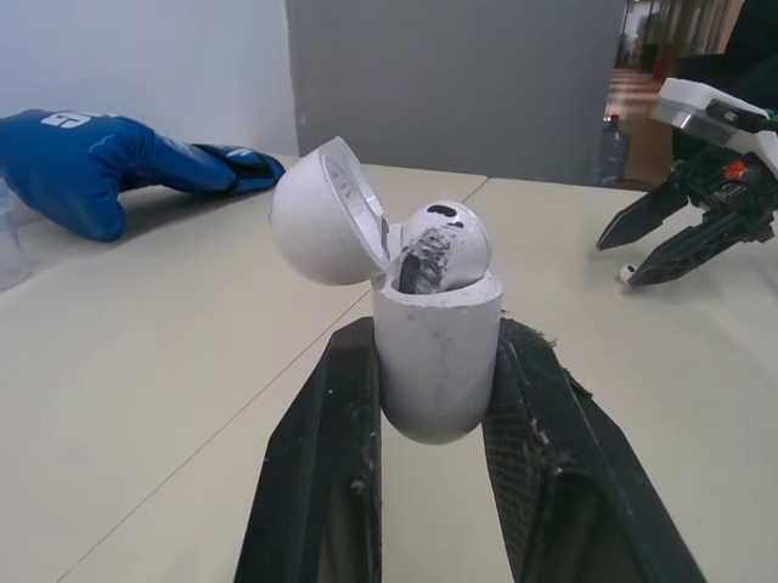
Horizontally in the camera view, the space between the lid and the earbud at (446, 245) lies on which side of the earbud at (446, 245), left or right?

left

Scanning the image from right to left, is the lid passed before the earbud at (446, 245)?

no

